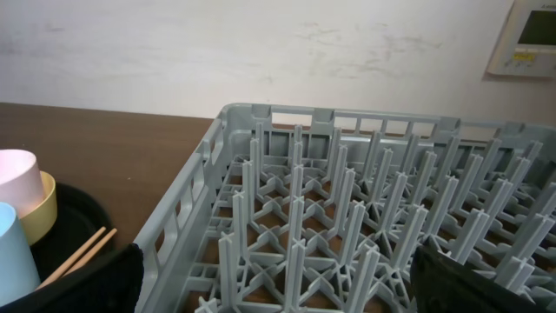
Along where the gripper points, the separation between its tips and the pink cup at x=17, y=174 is 6.9 in.
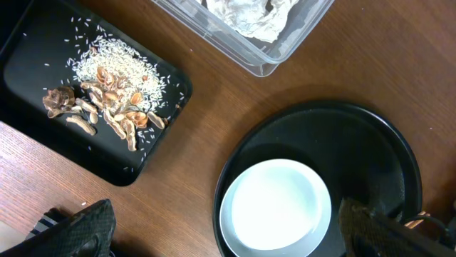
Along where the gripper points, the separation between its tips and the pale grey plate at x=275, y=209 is 8.7 in.
